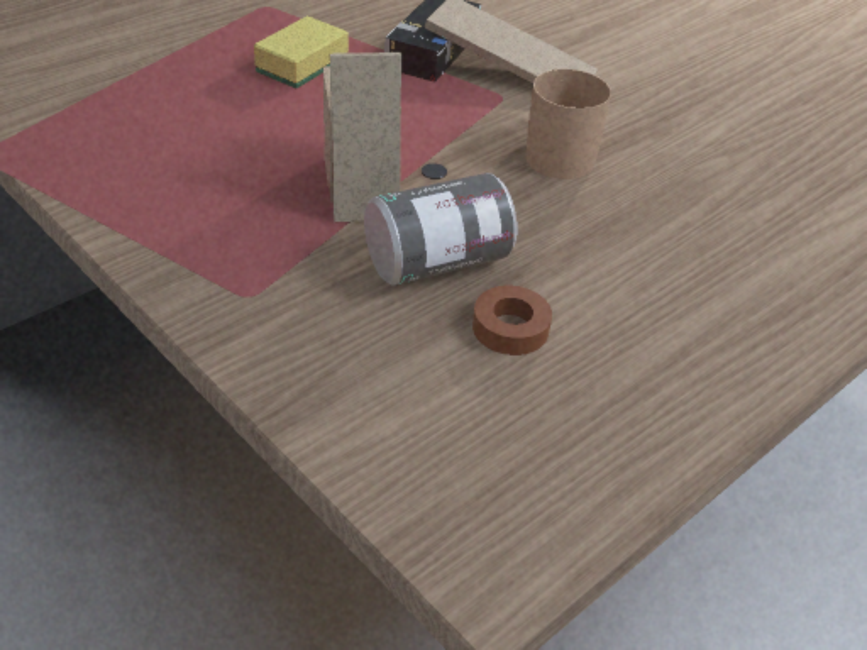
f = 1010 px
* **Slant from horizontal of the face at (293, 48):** 0 deg
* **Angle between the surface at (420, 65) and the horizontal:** 90 deg
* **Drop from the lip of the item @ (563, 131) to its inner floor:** 8 cm
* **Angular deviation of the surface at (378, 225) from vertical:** 1 deg
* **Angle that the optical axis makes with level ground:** 43 deg
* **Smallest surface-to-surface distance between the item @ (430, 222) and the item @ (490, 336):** 3 cm
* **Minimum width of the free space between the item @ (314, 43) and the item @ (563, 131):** 24 cm
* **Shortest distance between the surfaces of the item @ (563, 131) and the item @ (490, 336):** 19 cm
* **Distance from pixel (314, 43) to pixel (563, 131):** 31 cm
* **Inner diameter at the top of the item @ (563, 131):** 7 cm
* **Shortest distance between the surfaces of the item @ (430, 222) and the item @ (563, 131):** 11 cm
